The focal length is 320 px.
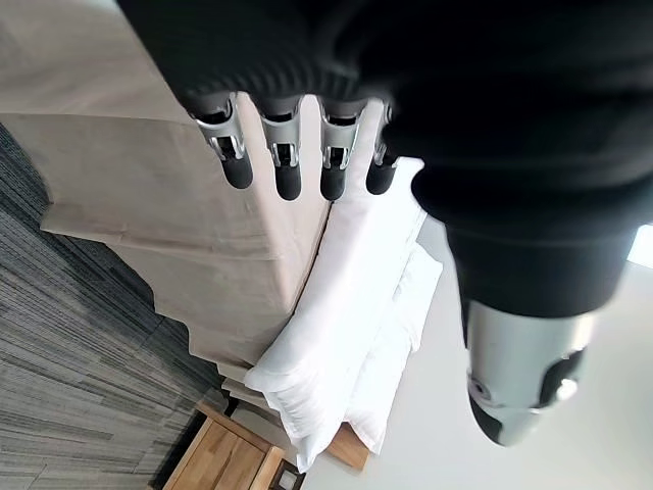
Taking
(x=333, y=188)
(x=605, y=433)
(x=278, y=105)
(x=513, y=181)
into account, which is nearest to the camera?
(x=513, y=181)

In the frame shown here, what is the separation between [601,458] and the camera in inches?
48.98

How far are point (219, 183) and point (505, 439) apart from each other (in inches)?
15.26

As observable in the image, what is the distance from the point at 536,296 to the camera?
0.066 metres

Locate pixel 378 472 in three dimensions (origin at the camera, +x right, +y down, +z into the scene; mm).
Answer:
(180, 849, 1302)

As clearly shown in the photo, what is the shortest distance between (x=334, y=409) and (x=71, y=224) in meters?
0.878

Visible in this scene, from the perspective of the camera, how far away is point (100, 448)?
1.014 meters

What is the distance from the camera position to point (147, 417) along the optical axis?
1149mm

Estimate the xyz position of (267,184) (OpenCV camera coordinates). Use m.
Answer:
(-0.077, -0.093, 0.375)

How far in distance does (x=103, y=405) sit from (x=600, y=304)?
125.2cm

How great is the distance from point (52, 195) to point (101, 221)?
88 millimetres

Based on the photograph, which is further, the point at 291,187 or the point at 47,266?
the point at 47,266

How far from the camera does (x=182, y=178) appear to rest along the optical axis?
1.351 feet

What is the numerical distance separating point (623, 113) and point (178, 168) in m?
0.437

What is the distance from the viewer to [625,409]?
131.7 centimetres

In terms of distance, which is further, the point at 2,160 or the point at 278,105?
the point at 2,160

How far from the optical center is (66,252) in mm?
746

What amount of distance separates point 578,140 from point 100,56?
41.8 cm

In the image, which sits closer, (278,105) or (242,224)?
(278,105)

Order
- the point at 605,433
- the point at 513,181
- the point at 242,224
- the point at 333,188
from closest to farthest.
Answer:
the point at 513,181 < the point at 333,188 < the point at 242,224 < the point at 605,433

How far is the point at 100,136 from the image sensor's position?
1.293 feet

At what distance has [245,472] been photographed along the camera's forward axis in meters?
1.215

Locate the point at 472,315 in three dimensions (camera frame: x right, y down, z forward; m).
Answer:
(0.035, 0.013, 0.080)
